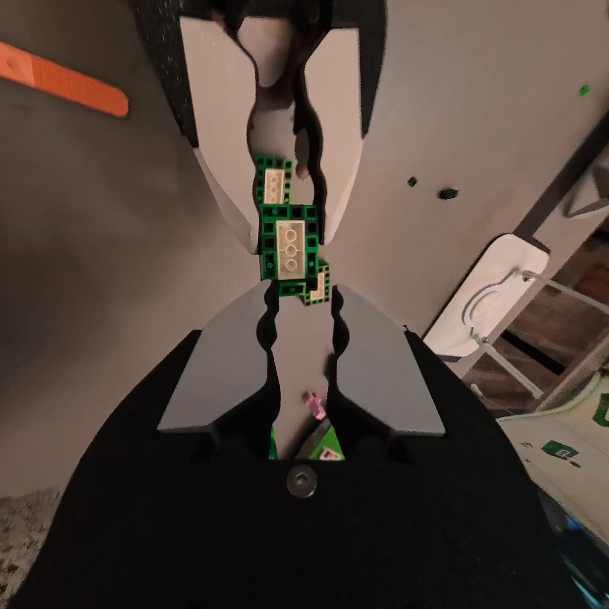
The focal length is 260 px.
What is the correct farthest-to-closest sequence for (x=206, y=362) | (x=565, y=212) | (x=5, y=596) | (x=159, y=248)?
(x=565, y=212), (x=5, y=596), (x=159, y=248), (x=206, y=362)

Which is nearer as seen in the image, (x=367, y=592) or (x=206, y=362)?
(x=367, y=592)

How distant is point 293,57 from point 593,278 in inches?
103.07

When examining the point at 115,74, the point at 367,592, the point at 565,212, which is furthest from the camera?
the point at 565,212

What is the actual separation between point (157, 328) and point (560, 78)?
0.507 metres

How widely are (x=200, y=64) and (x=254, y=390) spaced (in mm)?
123

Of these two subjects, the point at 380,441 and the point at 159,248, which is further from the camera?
the point at 159,248

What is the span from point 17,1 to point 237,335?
234 mm

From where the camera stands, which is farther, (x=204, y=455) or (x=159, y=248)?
(x=159, y=248)

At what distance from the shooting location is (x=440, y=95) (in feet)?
0.795

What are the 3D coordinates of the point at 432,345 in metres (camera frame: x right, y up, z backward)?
(0.231, -0.074, -0.462)

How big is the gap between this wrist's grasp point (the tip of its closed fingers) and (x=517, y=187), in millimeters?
366

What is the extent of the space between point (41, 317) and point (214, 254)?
0.164 metres

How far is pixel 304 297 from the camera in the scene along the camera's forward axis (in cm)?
29.5

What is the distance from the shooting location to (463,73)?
0.783ft

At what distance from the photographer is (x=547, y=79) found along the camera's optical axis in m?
0.268

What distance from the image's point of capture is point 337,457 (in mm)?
441

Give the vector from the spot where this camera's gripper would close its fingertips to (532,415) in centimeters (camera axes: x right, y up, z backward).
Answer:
(28.1, -14.7, -17.2)

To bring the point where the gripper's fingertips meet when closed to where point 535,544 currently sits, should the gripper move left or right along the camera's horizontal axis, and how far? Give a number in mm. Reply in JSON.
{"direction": "right", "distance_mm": 40}

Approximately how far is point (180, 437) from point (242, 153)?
0.372 ft

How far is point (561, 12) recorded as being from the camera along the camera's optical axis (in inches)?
9.32

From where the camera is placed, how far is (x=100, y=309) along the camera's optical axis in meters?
0.247

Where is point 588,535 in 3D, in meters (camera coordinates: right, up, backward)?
(2.706, -2.207, -2.437)

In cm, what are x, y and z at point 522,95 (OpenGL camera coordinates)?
(22.9, 22.0, -26.8)

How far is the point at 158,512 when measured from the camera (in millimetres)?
45

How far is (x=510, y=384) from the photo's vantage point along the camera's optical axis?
99.51 inches

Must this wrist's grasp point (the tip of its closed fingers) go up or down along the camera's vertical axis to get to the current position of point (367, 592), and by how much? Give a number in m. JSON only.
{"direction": "down", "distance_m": 0.052}
